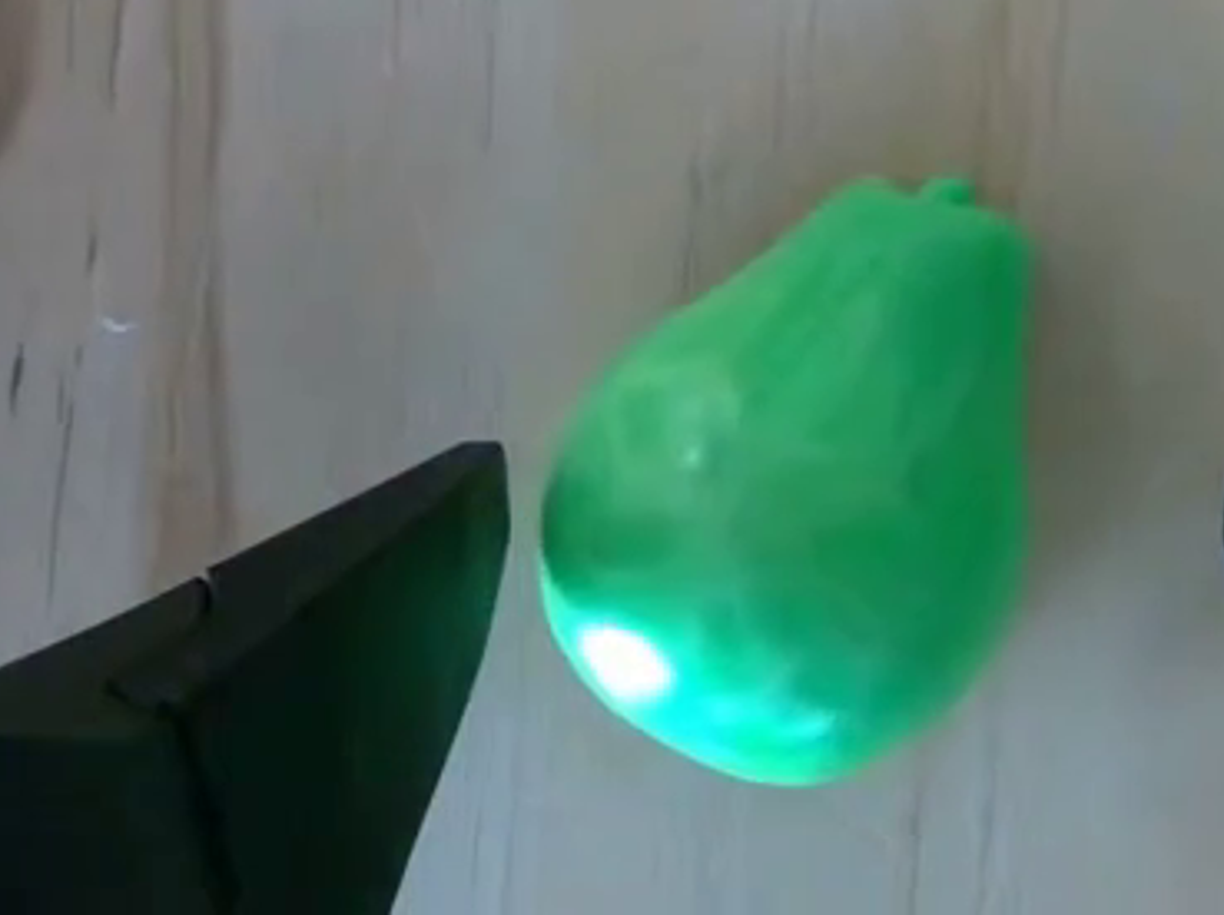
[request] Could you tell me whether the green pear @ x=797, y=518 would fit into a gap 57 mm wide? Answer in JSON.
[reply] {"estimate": true}
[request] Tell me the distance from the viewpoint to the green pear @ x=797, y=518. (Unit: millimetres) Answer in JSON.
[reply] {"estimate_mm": 89}
